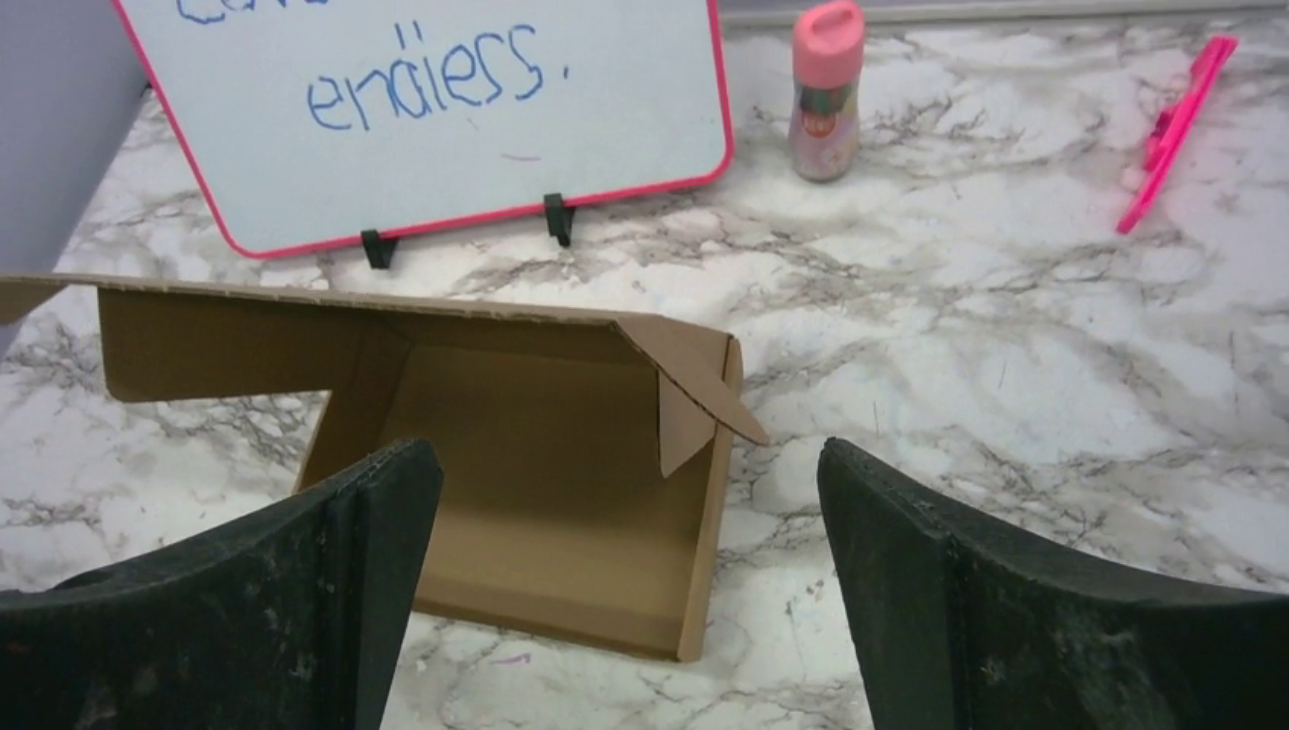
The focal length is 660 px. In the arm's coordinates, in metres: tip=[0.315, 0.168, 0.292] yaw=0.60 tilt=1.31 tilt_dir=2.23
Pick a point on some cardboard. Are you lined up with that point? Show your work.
Cardboard: at (579, 414)
Where the gripper would land, going straight down: (732, 589)
Gap right in the image ≈ -0.098 m
Gap up in the image ≈ 0.117 m
Image right, in the arm's axes = (cos(yaw), sin(yaw)) = (cos(0.60), sin(0.60)) = (0.825, 0.565)
Image up, in the arm's axes = (-sin(yaw), cos(yaw)) = (-0.565, 0.825)
Move = gap right * image right + gap up * image up = -0.098 * (0.825, 0.565) + 0.117 * (-0.565, 0.825) = (-0.147, 0.041) m
Target = tip + move = (0.315, 0.168) + (-0.147, 0.041) = (0.168, 0.209) m
Distance to move = sqrt((-0.147)^2 + 0.041^2) = 0.153 m
Lined up (within 0.02 m)? 0.153 >= 0.02, so no
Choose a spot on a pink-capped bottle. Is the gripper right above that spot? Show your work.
Pink-capped bottle: at (817, 99)
Where the gripper would land, going straight down: (732, 589)
Gap right in the image ≈ 0.077 m
Gap up in the image ≈ 0.285 m
Image right, in the arm's axes = (cos(yaw), sin(yaw)) = (cos(0.60), sin(0.60)) = (0.825, 0.565)
Image up, in the arm's axes = (-sin(yaw), cos(yaw)) = (-0.565, 0.825)
Move = gap right * image right + gap up * image up = 0.077 * (0.825, 0.565) + 0.285 * (-0.565, 0.825) = (-0.097, 0.279) m
Target = tip + move = (0.315, 0.168) + (-0.097, 0.279) = (0.218, 0.447) m
Distance to move = sqrt((-0.097)^2 + 0.279^2) = 0.295 m
Lined up (within 0.02 m)? 0.295 >= 0.02, so no
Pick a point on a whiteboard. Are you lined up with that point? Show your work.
Whiteboard: at (395, 117)
Where the gripper would land, going straight down: (732, 589)
Gap right in the image ≈ -0.219 m
Gap up in the image ≈ 0.322 m
Image right, in the arm's axes = (cos(yaw), sin(yaw)) = (cos(0.60), sin(0.60)) = (0.825, 0.565)
Image up, in the arm's axes = (-sin(yaw), cos(yaw)) = (-0.565, 0.825)
Move = gap right * image right + gap up * image up = -0.219 * (0.825, 0.565) + 0.322 * (-0.565, 0.825) = (-0.363, 0.142) m
Target = tip + move = (0.315, 0.168) + (-0.363, 0.142) = (-0.048, 0.310) m
Distance to move = sqrt((-0.363)^2 + 0.142^2) = 0.390 m
Lined up (within 0.02 m)? 0.390 >= 0.02, so no
